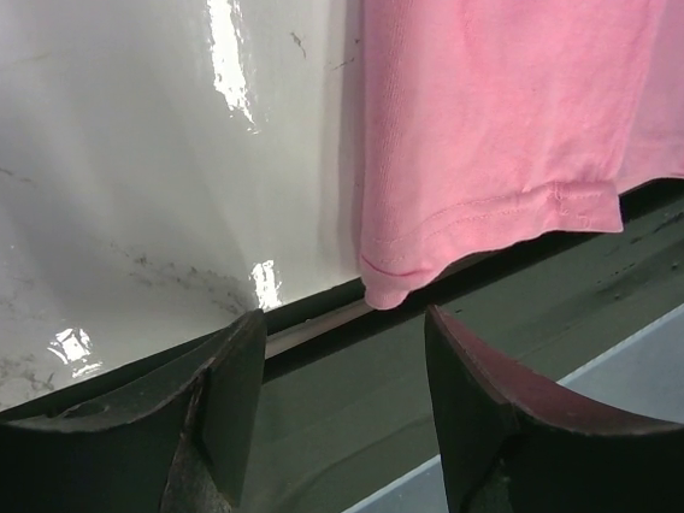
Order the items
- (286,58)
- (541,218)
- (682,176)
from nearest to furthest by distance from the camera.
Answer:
(286,58)
(541,218)
(682,176)

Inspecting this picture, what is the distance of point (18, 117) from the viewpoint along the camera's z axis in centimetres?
9.4

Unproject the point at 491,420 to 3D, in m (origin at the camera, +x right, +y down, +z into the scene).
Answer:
(0.026, 0.028, 0.080)

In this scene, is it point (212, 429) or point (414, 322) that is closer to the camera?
point (212, 429)

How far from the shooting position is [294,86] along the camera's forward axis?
4.73 inches

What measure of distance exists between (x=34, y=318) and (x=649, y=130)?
24.9cm

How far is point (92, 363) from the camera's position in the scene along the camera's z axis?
0.13 metres

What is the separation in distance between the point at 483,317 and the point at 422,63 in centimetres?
13.0

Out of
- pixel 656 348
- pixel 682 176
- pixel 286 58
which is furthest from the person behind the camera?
pixel 656 348

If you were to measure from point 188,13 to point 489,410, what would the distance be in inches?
3.91

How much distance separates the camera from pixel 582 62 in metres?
0.17

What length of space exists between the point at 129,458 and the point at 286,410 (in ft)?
0.42

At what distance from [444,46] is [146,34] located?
7.8 cm

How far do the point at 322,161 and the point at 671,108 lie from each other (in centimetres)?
18.2

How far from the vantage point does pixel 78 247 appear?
0.11 metres

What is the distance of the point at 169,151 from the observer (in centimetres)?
11.3

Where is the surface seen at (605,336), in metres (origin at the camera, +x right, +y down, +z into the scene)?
(0.175, 0.053, 0.309)

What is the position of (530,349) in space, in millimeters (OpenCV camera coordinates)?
(105, 52, 261)

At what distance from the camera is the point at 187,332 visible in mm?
142

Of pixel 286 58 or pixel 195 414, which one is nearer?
pixel 195 414

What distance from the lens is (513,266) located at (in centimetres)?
21.6

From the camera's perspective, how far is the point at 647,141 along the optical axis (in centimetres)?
21.6

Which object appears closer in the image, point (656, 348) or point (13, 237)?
point (13, 237)
